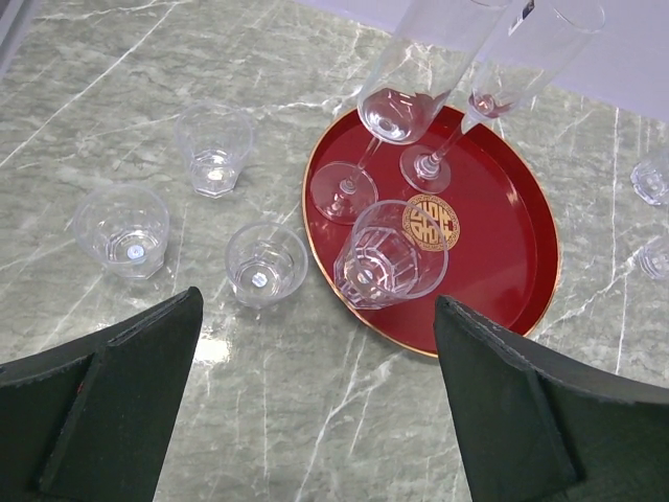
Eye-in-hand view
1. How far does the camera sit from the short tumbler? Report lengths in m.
0.412
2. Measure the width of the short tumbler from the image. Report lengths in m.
0.070
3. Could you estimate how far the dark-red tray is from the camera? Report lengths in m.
0.463
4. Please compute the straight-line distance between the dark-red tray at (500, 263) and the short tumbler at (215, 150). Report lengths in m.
0.333
